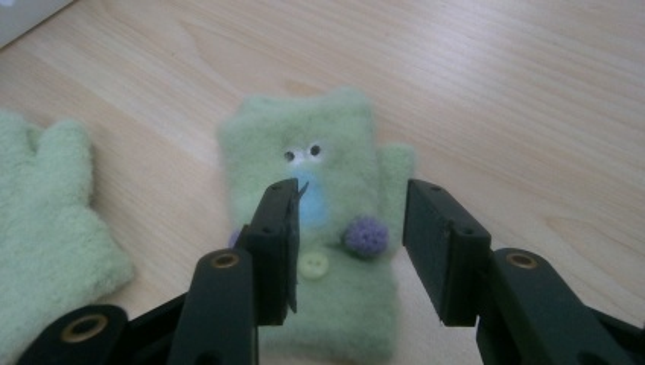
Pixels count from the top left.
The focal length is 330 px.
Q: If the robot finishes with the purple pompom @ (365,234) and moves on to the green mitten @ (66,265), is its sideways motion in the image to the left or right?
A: Left
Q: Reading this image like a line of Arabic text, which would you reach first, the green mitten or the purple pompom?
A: The purple pompom
